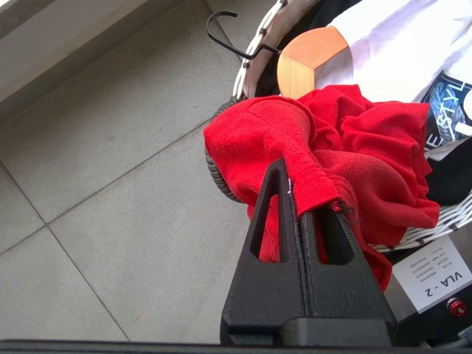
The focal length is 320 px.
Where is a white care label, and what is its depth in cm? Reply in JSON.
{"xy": [432, 273], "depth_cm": 47.7}
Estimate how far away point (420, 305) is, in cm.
48.7
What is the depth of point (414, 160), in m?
0.32
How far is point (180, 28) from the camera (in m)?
0.67
